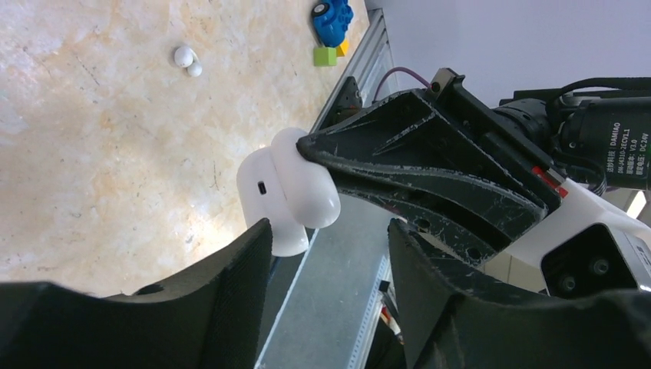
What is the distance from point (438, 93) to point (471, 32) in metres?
0.584

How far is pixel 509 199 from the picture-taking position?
159 millimetres

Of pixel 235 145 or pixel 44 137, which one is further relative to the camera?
pixel 235 145

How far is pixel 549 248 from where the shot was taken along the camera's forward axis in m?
0.179

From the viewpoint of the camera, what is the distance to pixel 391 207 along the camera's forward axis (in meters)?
0.183

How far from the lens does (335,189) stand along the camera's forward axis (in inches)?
6.44

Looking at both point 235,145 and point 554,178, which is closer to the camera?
point 554,178

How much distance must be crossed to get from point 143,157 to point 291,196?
0.618 feet

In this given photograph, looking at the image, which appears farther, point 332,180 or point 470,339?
point 332,180

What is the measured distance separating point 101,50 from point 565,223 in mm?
322

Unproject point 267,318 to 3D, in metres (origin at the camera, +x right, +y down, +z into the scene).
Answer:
(-0.085, 0.180, 0.446)

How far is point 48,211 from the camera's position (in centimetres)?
22.3

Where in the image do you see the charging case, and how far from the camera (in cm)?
(288, 192), 15.7 cm

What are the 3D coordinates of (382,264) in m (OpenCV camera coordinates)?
(0.135, 0.207, 0.865)

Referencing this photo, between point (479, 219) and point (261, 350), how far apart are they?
1.227 ft

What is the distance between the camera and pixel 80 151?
0.775ft

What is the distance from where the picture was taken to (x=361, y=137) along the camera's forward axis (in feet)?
0.577

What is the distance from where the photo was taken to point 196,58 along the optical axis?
12.10 inches
